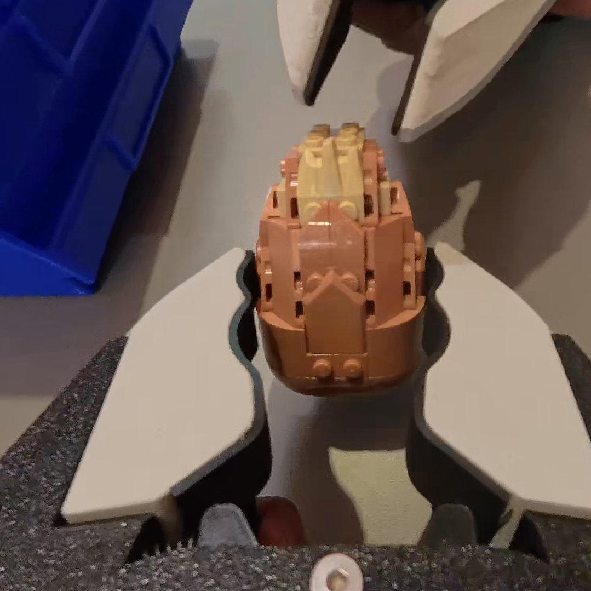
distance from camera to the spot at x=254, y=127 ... 0.25 metres
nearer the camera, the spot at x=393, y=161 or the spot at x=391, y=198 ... the spot at x=391, y=198
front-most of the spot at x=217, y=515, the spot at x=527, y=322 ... the spot at x=217, y=515
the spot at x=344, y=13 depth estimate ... 0.10 metres
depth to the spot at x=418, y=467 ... 0.08 metres
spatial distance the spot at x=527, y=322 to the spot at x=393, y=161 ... 0.15 metres
